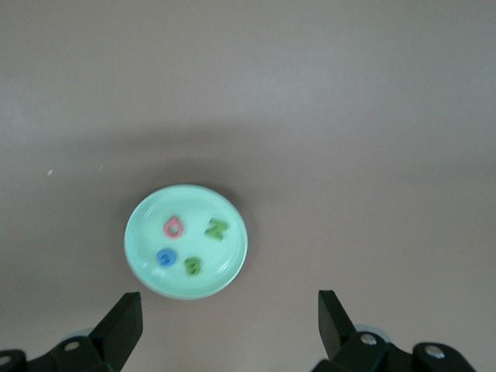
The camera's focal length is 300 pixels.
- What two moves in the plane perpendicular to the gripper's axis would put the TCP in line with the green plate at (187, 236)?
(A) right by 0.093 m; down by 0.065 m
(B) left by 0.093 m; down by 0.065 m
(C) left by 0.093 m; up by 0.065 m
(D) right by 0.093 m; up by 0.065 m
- B
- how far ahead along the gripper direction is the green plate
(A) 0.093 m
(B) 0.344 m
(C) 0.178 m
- B
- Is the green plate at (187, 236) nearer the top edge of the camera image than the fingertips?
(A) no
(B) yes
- B
